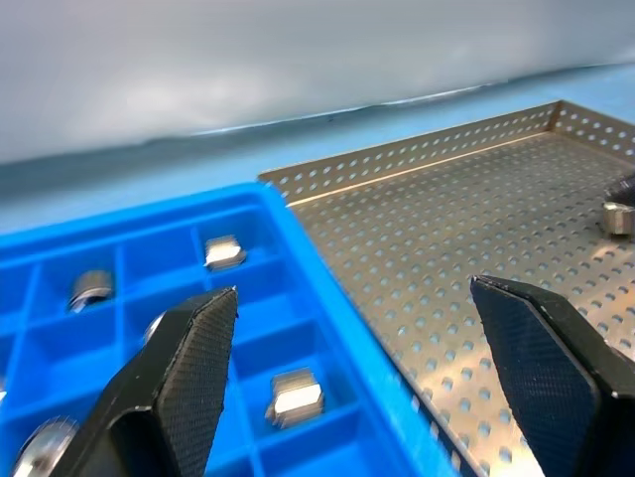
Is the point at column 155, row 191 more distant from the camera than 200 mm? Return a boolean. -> True
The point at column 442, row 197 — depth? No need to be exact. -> The depth is 38 cm.
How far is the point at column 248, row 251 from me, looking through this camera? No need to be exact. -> About 31 cm.
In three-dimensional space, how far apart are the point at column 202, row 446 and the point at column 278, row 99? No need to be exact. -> Roughly 46 cm.
